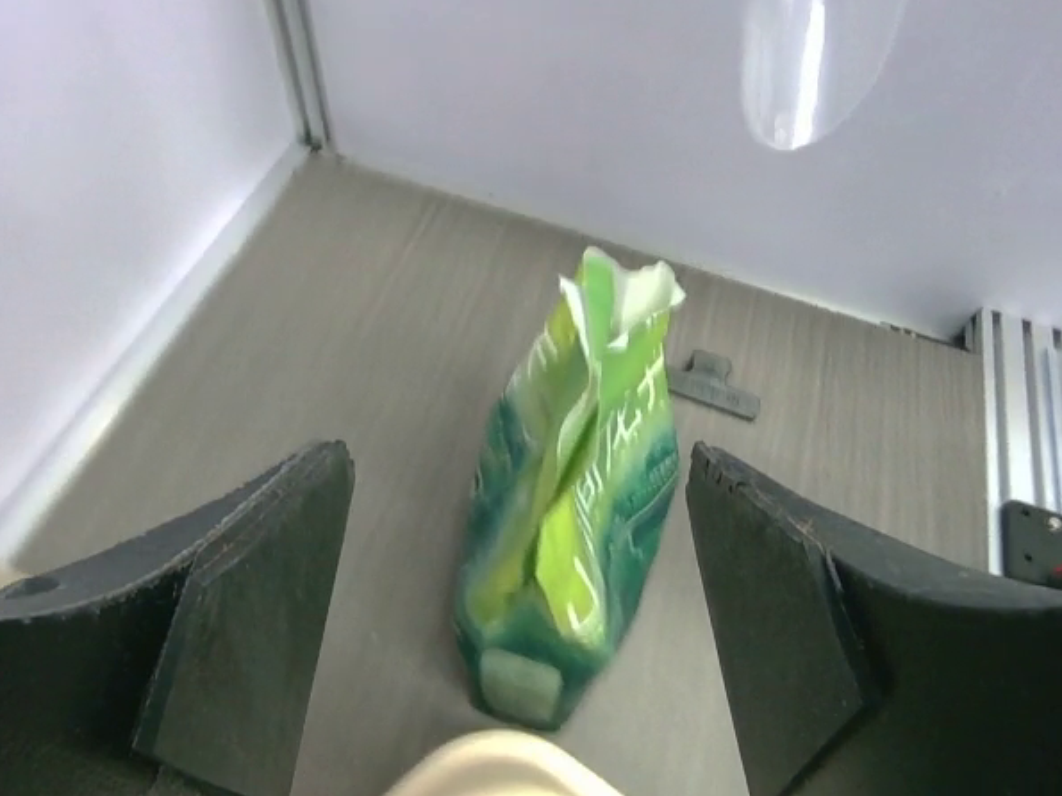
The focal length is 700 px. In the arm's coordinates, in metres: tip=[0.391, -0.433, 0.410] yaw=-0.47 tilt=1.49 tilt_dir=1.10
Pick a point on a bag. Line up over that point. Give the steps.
Bag: at (577, 473)
Where the gripper would land: (507, 734)
Offset right in the image ≈ 0.030 m
Offset up in the image ≈ 0.080 m
Image right, in the arm's axes = (cos(yaw), sin(yaw)) = (cos(-0.47), sin(-0.47)) = (0.892, -0.453)
Image up, in the arm's axes = (-sin(yaw), cos(yaw)) = (0.453, 0.892)
Move = offset right · image right + offset up · image up = 0.030 · (0.892, -0.453) + 0.080 · (0.453, 0.892) = (0.063, 0.058) m
Target = tip + move = (0.391, -0.433) + (0.063, 0.058) = (0.454, -0.375) m
Distance to move = √(0.063² + 0.058²) = 0.086 m
Lined up before moving (within 0.02 m)? 0.086 ≥ 0.02, so no
